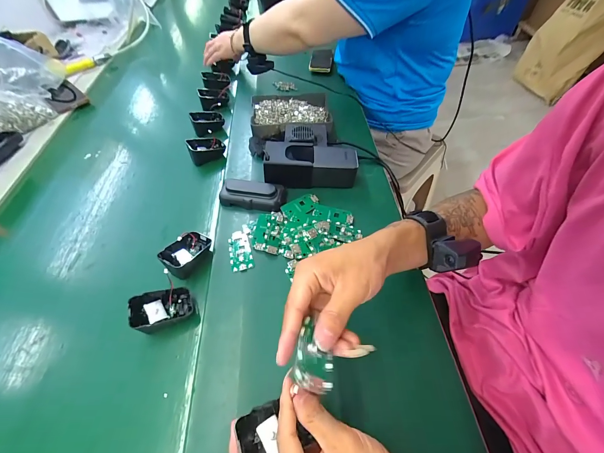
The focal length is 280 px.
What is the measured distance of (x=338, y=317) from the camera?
241 millimetres

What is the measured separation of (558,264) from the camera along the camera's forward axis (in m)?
0.29

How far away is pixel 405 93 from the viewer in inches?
26.00

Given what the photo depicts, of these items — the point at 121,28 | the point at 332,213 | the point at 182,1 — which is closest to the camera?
the point at 332,213

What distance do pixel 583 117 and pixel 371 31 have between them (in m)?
0.49

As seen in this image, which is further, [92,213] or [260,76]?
[260,76]

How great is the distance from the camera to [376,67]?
61.9 centimetres

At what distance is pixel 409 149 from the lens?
74.9 cm

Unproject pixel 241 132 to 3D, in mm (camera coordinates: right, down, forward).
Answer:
(-128, -201, 595)

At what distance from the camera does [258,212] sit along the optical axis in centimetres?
45.4

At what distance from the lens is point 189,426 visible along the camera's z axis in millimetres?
284

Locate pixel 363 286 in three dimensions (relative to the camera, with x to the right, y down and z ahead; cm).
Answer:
(5.5, 5.4, 24.9)

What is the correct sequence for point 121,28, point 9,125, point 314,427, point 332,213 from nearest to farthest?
point 314,427, point 332,213, point 9,125, point 121,28

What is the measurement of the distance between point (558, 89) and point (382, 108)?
1.92 m

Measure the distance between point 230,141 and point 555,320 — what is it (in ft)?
1.89

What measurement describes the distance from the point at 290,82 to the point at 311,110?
17.8 cm

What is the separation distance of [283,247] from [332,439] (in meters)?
0.24

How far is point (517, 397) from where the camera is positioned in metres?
0.34

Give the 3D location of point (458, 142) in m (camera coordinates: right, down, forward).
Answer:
(0.966, -0.519, 1.721)

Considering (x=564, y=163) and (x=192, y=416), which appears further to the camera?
(x=192, y=416)

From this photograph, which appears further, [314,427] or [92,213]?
[92,213]

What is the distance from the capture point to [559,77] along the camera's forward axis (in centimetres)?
176.5

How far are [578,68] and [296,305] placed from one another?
2513 millimetres
